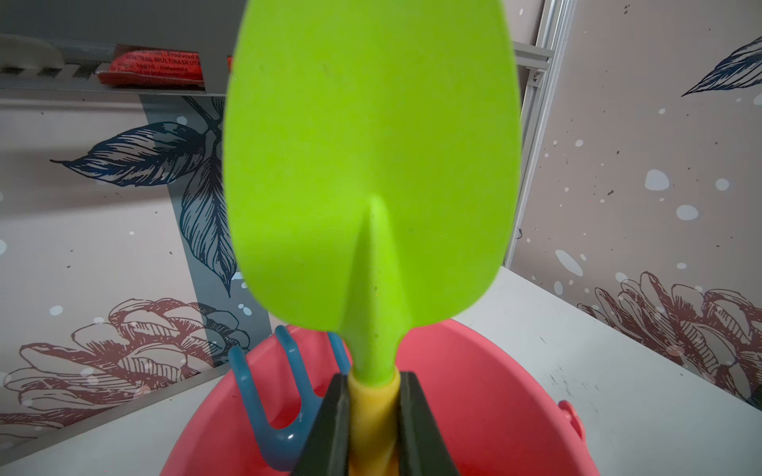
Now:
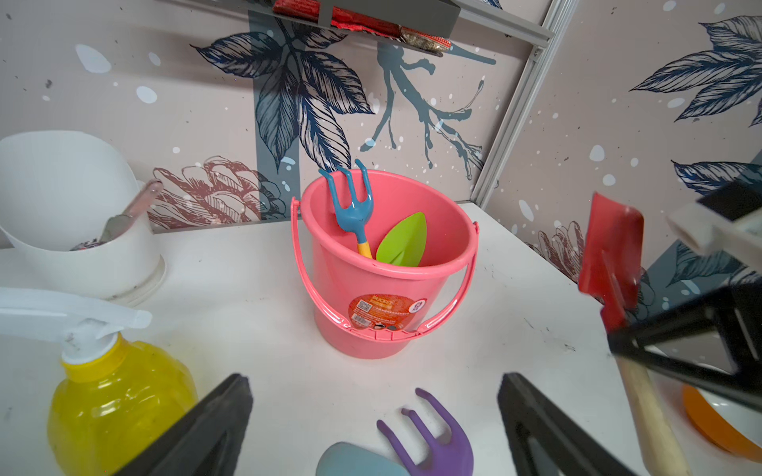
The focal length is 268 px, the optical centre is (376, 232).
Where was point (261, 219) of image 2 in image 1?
[214, 366]
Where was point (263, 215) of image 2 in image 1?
[216, 358]
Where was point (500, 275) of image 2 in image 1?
[579, 387]
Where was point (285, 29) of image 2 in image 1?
[203, 111]
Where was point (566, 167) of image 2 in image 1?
[613, 204]
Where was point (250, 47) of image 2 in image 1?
[153, 145]
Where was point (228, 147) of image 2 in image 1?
[144, 283]
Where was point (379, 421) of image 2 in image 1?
out of view
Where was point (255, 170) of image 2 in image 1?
[194, 302]
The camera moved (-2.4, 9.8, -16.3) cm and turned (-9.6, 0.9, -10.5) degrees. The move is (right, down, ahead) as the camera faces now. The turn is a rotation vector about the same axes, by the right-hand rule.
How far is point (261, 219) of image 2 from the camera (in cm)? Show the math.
Same point in image 1: (214, 366)
Lens distortion: small, but non-square pixels can throw off triangulation
Depth ≈ 58.9 cm
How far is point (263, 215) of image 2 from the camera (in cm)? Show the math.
Same point in image 1: (216, 358)
Lens distortion: small, but non-square pixels can throw off triangulation
Depth ≈ 58.8 cm
